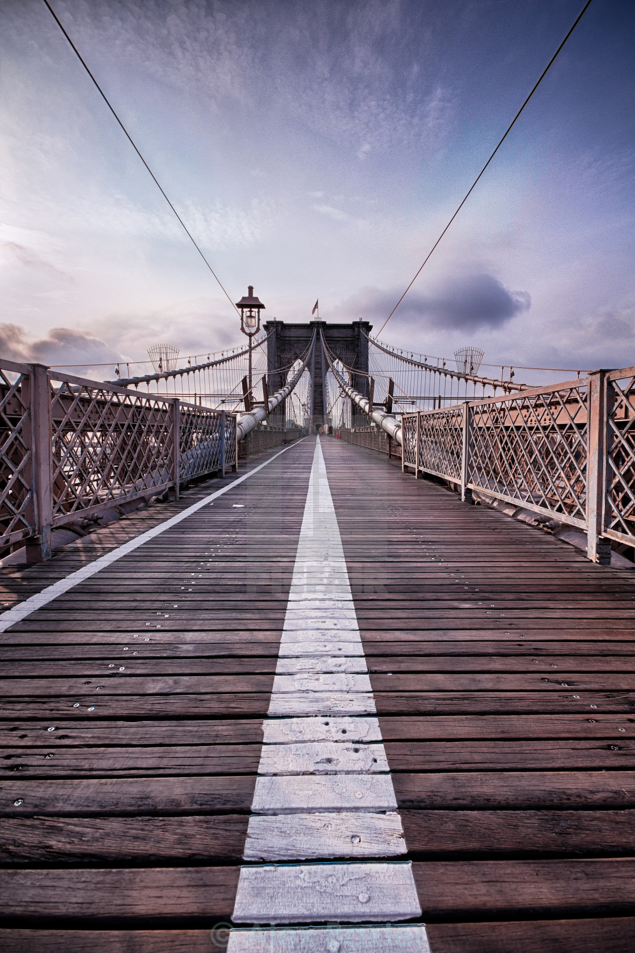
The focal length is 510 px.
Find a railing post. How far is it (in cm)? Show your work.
Location: (596, 470)
Edges: (596, 371), (596, 561)
Apparent span = 561 − 371 = 190 px
Physical span ≈ 113.2 cm
Distance = focal length × physical span / apparent span = 510 × 113.2 / 190 = 303.9 cm
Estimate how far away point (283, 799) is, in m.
1.457
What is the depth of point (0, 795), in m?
1.478
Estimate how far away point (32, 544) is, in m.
3.047
